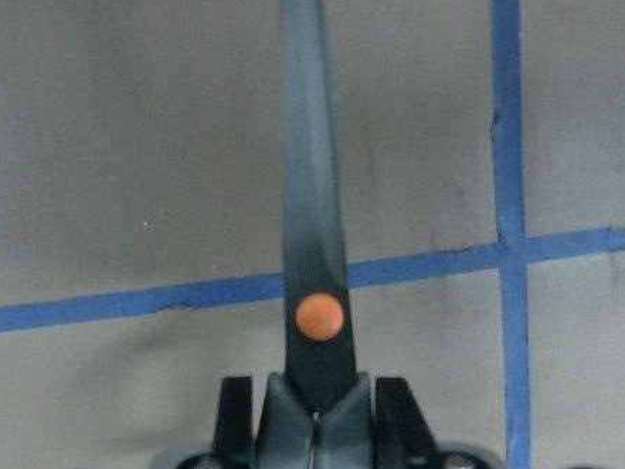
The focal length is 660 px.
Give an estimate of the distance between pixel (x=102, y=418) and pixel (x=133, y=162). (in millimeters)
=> 100
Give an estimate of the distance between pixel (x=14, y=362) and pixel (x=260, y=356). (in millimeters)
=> 93
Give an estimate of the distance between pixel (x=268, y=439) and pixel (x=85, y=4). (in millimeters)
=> 161
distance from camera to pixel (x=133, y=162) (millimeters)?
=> 230
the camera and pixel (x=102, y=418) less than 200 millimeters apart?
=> No.
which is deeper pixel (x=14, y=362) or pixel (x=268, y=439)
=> pixel (x=14, y=362)
